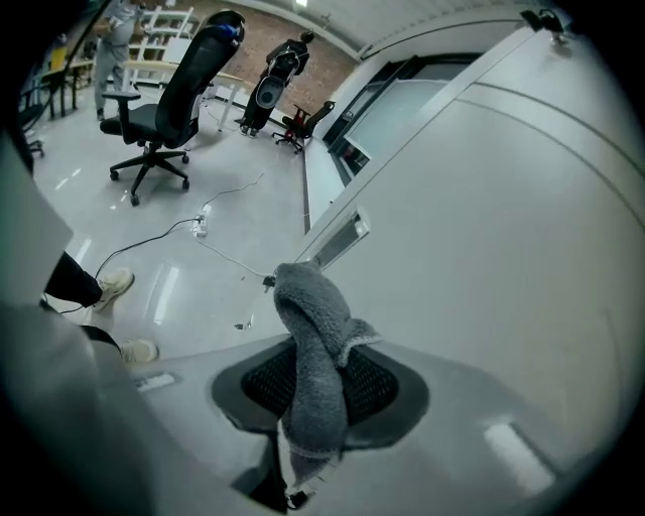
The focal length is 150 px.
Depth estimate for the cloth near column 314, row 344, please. 8.3 cm, roughly.
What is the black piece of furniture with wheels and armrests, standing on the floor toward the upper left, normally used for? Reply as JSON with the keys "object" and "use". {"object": "office chair", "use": "sitting on, usually at a desk"}
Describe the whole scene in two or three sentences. A wide-angle view shows a bright indoor room with a shiny pale floor, office chairs, tables and a brick-patterned wall at the back. In the foreground, a grey towel hangs over a black mesh piece beside a large white panel with a recessed handle. Cables and a power strip lie on the floor, and parts of people are visible on the left.
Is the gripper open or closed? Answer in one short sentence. I can't tell, because the gripper's jaws aren't clearly visible.
